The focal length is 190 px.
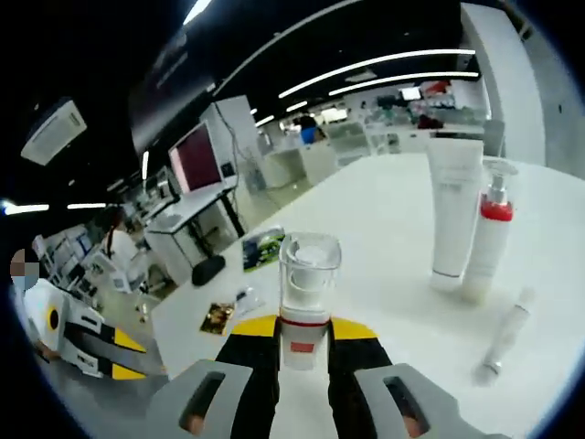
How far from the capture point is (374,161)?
85.8cm

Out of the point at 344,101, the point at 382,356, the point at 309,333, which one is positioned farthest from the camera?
the point at 344,101

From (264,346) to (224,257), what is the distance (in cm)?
43.7

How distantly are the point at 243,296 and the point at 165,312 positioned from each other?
0.220 m

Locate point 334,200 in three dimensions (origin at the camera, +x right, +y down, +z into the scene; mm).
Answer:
(87, -86, 571)

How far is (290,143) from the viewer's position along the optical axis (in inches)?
118.62

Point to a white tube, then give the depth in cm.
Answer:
(454, 208), 14.5 cm

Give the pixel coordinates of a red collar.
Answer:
[496, 212]

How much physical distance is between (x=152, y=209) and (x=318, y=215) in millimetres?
1400

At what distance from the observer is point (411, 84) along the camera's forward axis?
129.67 inches

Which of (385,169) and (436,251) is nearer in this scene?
(436,251)

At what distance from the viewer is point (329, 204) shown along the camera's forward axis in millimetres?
555

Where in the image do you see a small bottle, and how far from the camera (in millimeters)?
(307,290), 89 millimeters

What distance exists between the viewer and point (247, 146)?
385.3cm

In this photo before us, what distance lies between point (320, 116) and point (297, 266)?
18.164 ft

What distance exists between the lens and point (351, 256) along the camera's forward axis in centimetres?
33.2

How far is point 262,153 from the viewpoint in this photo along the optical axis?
3.606 metres

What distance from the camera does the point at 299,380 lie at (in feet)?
0.551

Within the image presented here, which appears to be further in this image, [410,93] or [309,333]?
[410,93]

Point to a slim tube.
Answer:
(505, 339)

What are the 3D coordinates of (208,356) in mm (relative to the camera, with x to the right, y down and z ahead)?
(-143, 189, 216)

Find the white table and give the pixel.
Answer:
(384, 210)
